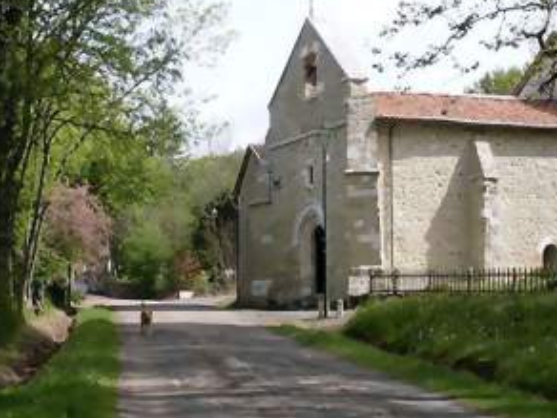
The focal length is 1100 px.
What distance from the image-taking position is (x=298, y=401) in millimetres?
15705

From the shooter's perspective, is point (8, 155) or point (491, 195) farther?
point (491, 195)

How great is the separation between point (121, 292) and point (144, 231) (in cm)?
970

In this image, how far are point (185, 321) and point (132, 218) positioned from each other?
33671 millimetres

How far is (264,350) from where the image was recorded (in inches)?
969

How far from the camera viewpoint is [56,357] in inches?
902

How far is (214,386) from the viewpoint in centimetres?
1780

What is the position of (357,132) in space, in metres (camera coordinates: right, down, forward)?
(2.94, -2.88, 41.90)

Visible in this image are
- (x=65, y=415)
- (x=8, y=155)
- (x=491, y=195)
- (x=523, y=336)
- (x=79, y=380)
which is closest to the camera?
(x=65, y=415)

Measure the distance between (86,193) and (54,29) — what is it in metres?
27.5

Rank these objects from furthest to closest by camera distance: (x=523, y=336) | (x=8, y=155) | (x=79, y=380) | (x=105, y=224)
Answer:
(x=105, y=224), (x=8, y=155), (x=523, y=336), (x=79, y=380)

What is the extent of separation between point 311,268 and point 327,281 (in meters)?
4.03

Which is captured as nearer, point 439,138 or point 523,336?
point 523,336

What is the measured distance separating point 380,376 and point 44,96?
10424mm

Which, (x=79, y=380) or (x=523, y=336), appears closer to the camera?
(x=79, y=380)

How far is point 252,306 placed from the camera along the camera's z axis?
161 feet

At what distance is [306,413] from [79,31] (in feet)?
40.8

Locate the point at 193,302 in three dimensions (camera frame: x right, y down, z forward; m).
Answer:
(-4.60, 5.05, 59.55)

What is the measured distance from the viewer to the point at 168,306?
53814mm

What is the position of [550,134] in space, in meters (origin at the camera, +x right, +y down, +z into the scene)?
(10.58, -2.95, 44.60)

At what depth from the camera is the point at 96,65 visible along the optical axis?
25.6m

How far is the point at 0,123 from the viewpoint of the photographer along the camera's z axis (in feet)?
74.7

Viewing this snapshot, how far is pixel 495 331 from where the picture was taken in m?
21.5
